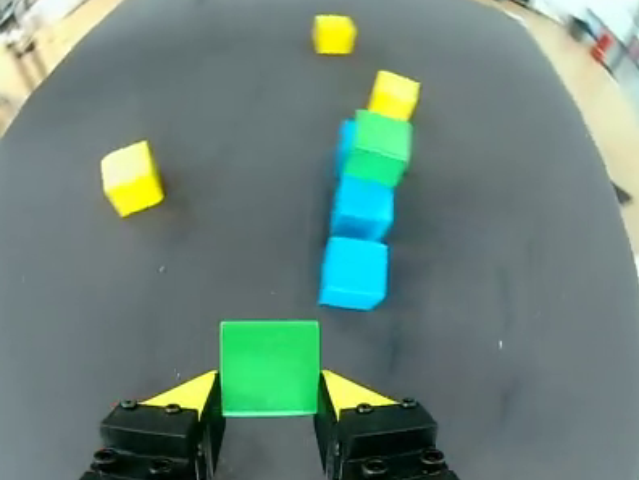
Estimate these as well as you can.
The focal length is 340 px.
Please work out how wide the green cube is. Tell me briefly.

Something like 30 mm.

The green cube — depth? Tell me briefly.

98 mm from the camera.

